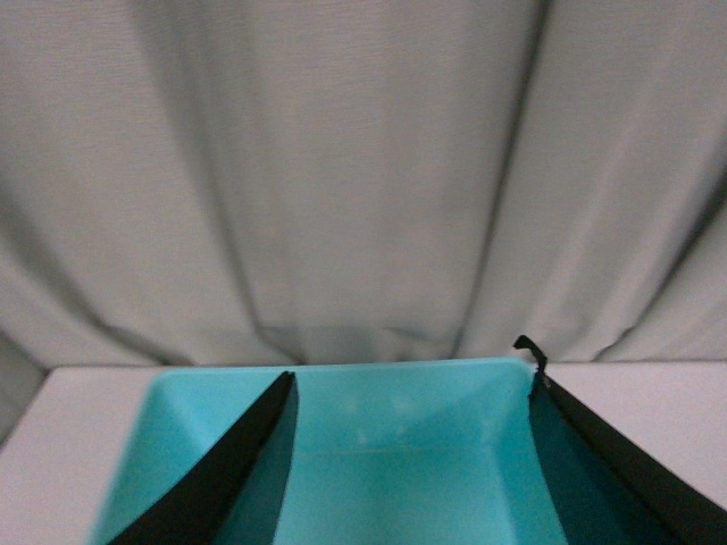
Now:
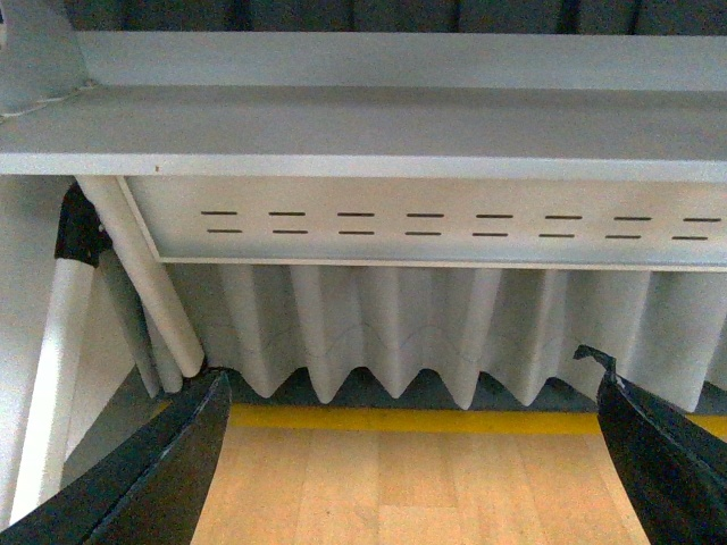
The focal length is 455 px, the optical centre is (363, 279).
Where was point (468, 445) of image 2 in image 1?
hidden
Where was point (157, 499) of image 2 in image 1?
on the gripper
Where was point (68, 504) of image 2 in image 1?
on the gripper
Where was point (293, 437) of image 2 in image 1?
hidden
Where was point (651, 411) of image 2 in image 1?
on the gripper
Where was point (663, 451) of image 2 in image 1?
on the gripper
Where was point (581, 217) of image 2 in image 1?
out of view
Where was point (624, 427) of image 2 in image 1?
on the gripper
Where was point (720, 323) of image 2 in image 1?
out of view
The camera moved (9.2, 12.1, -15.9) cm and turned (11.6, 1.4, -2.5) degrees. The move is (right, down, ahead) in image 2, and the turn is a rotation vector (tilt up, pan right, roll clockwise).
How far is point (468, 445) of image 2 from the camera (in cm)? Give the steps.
Same point in image 1: hidden, so can't triangulate
Depth by eye ≈ 74.7 cm
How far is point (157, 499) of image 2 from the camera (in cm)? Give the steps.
Same point in image 1: it moves with the camera, so can't triangulate
Depth by eye ≈ 7.2 cm
